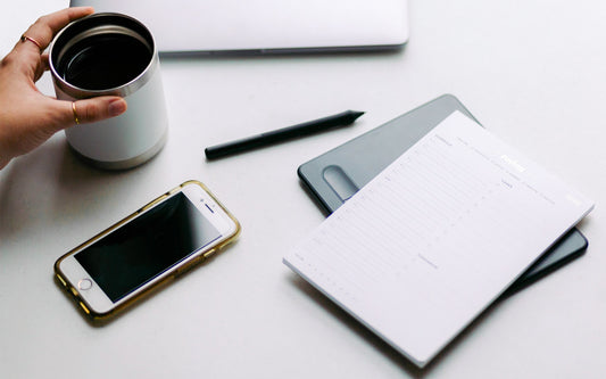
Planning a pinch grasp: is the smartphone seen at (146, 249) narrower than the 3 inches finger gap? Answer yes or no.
Yes.
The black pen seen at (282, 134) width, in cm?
Width-wise, the black pen seen at (282, 134) comes in at 1.0 centimetres.
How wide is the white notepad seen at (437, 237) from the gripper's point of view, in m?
Width-wise, the white notepad seen at (437, 237) comes in at 0.129 metres.
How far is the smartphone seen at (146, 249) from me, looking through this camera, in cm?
The smartphone seen at (146, 249) lies at roughly 74.0 centimetres from the camera.
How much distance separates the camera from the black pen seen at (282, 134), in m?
The camera is separated from the black pen seen at (282, 134) by 0.805 metres.
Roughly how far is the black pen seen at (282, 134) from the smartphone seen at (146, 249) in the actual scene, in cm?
The actual distance between the black pen seen at (282, 134) and the smartphone seen at (146, 249) is close to 14.8 centimetres.
